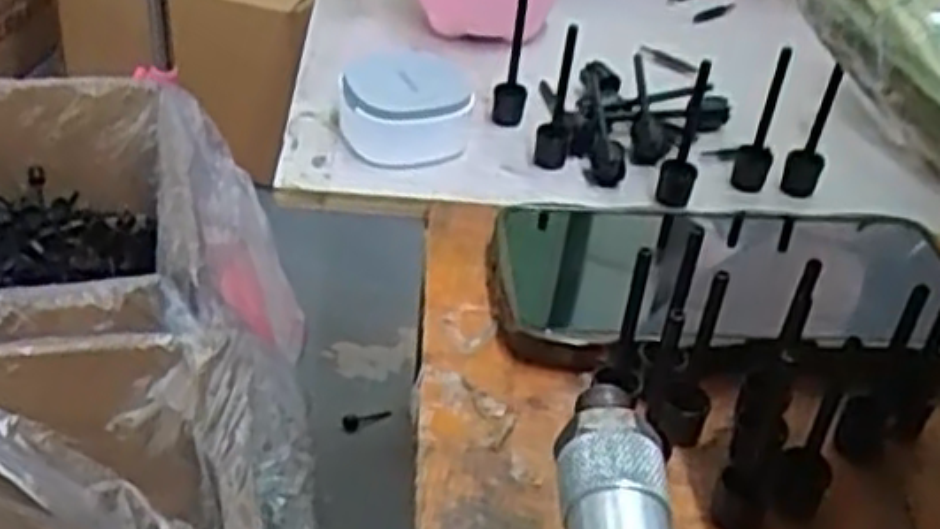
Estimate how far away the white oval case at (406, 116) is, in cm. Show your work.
Opposite edges: (337, 105), (474, 105)
True size ≈ 6.0 cm
Size in pixels = 474 − 337 = 137 px
Focal length ≈ 1110 px
Depth = focal length × true size / size in pixels = 1110 × 6.0 / 137 = 48.6 cm
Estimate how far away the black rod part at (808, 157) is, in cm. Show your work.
Opposite edges: (840, 66), (790, 197)
True size ≈ 5.8 cm
Size in pixels = √((840 − 790)² + (197 − 66)²) = 140 px
Depth = focal length × true size / size in pixels = 1110 × 5.8 / 140 = 46.0 cm
